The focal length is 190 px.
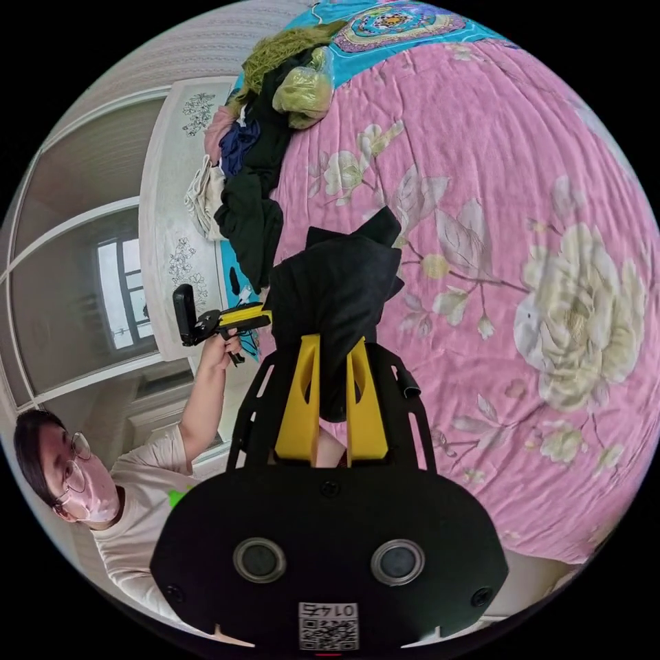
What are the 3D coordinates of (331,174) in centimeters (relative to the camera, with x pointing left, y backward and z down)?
(-0.1, -32.1, -33.8)

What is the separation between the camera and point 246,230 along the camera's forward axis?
609 mm

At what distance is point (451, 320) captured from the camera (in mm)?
257

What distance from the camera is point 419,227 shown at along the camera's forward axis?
0.25m

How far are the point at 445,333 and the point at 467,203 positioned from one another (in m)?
0.20

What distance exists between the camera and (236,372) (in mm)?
1657

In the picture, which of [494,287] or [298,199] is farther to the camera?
[298,199]

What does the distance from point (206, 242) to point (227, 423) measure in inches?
66.76

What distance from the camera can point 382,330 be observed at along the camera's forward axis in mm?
359

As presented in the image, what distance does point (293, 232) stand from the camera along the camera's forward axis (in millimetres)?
479

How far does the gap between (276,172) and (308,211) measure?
0.22m

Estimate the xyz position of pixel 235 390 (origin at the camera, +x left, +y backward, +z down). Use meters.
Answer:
(0.938, -1.696, 0.538)

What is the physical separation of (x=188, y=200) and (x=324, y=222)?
2.626 feet

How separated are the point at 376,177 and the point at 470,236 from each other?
7.39 inches

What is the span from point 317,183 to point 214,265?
3.586 feet

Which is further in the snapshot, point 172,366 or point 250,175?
point 172,366

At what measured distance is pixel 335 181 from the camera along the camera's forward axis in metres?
0.32

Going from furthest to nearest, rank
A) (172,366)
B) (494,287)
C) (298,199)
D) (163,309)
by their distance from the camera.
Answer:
(172,366) → (163,309) → (298,199) → (494,287)

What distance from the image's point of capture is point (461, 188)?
6.83 inches

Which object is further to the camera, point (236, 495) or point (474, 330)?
point (474, 330)

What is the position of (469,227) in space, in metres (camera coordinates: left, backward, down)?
(-0.188, -0.195, -0.146)

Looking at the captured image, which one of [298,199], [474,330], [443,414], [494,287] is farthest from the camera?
[298,199]

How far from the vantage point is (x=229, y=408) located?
66.54 inches
